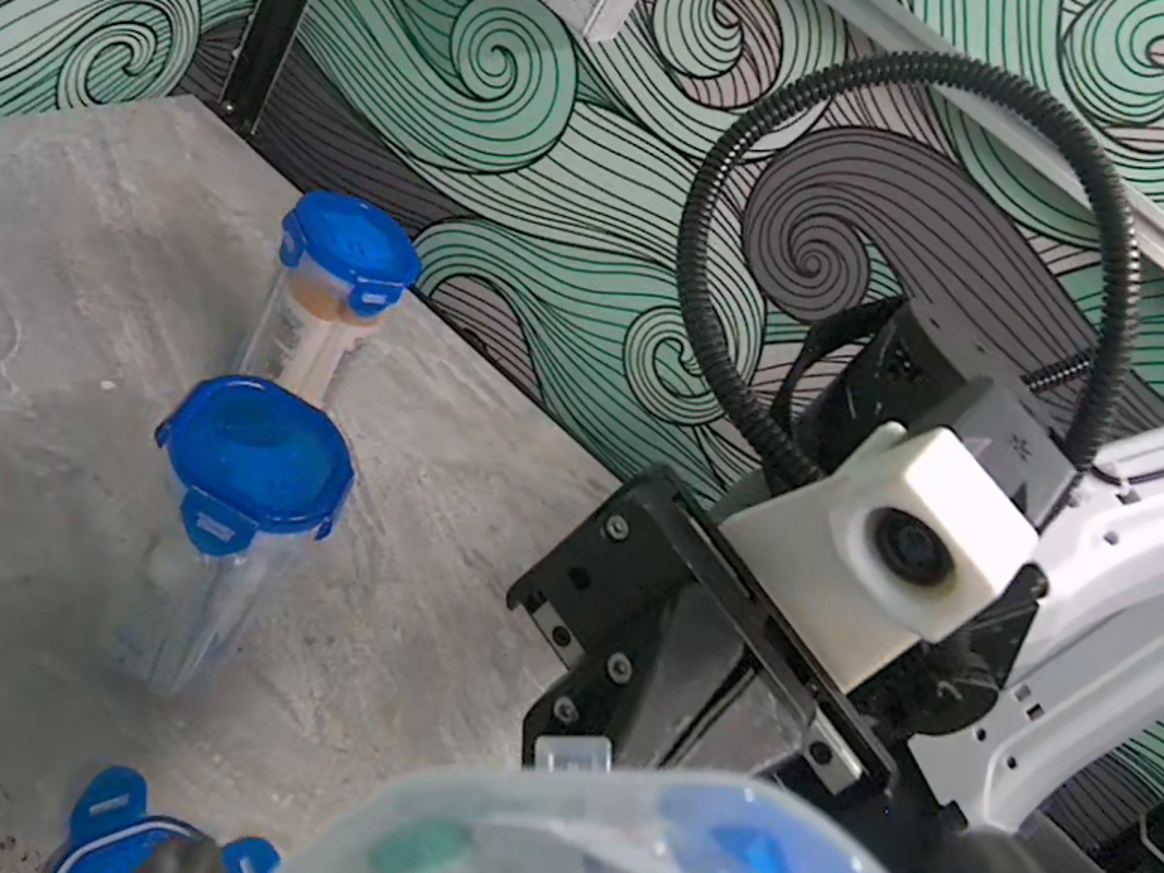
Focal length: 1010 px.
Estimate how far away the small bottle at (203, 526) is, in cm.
49.0
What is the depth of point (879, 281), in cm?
82.4
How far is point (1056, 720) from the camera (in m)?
0.487
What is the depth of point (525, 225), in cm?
93.4
